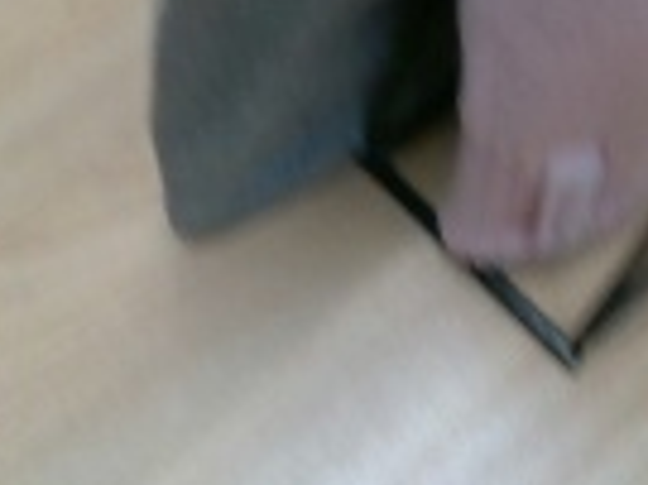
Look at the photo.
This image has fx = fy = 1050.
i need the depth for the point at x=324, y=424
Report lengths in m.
about 0.218m
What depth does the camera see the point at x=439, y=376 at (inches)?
about 8.7in
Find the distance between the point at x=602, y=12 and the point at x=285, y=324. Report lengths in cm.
about 10.1cm
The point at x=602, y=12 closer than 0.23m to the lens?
yes
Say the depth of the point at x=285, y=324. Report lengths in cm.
about 22.8cm
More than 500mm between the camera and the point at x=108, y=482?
no
